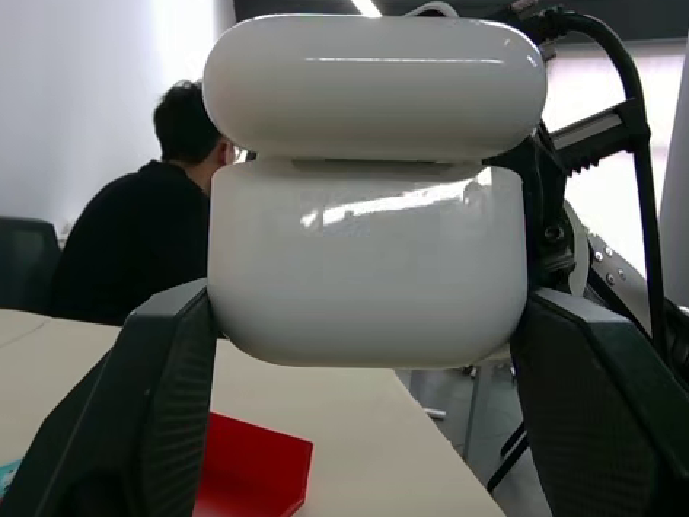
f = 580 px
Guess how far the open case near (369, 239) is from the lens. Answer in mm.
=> 88
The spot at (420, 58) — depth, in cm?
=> 8.1
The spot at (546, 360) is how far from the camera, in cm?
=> 8.7
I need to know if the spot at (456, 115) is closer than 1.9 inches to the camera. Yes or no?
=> no
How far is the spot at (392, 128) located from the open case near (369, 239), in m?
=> 0.017
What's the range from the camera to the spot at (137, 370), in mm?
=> 68
